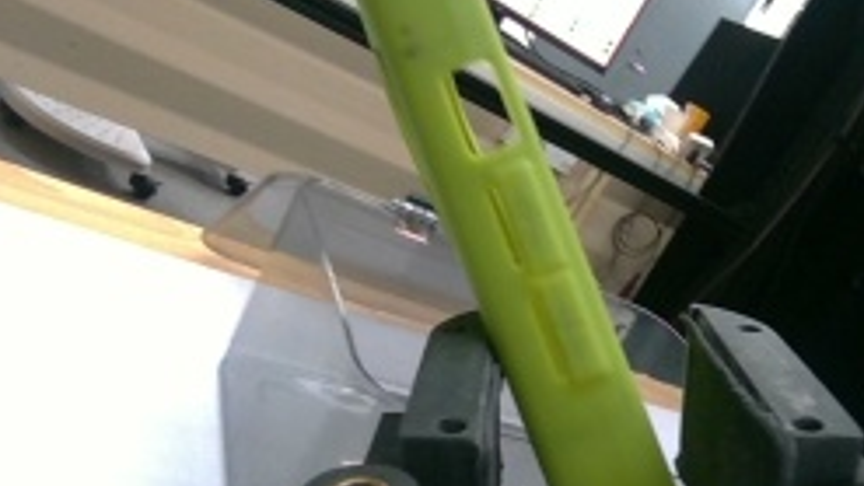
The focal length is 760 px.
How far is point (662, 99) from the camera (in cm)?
200.5
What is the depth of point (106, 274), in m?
0.365
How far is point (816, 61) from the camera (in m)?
1.385
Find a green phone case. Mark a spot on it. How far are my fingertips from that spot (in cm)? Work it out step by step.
Where the fingertips would meet: at (580, 377), depth ≈ 11.4 cm
Green phone case: at (435, 40), depth ≈ 11.1 cm
Forward = object depth - fingertip depth = 11.1 - 11.4 = -0.3 cm
Right of the fingertips ≈ -2.1 cm
Down from the fingertips ≈ -5.0 cm
Distance = √(forward² + right² + down²) = √((-0.3)² + (-2.1)² + (-5.0)²) = 5.4 cm
